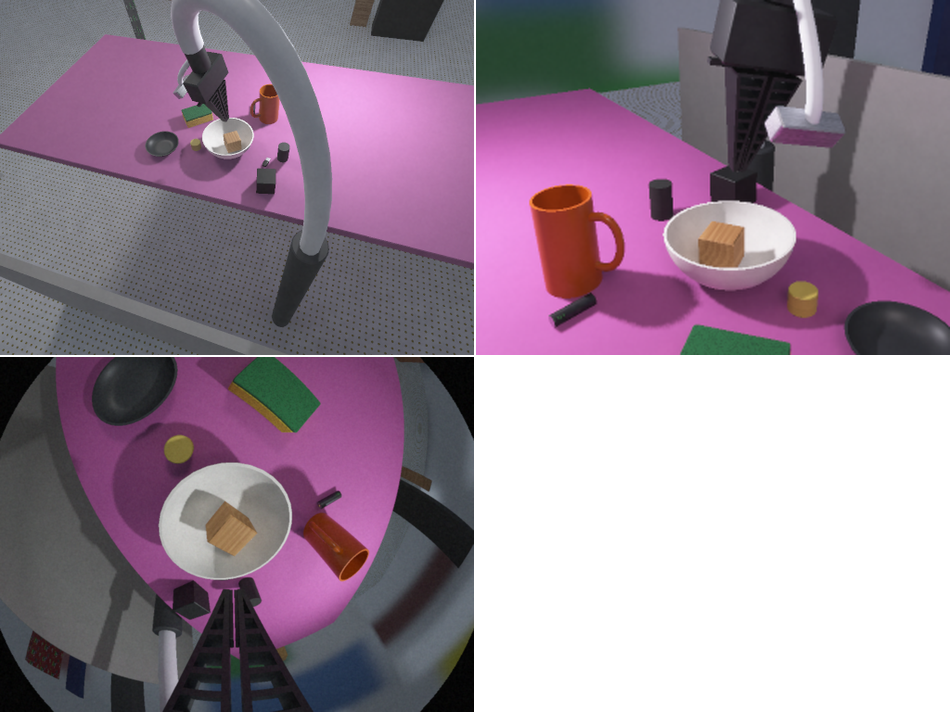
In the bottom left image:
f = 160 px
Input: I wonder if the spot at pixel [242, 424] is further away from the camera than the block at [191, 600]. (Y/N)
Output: N.
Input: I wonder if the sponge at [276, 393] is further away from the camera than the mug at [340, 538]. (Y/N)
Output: N.
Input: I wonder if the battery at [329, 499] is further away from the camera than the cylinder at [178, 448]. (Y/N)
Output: Y.
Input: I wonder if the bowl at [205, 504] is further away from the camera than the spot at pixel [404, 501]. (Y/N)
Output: N.
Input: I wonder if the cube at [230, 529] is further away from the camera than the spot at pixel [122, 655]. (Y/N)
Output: N.
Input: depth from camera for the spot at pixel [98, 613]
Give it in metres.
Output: About 0.344 metres.
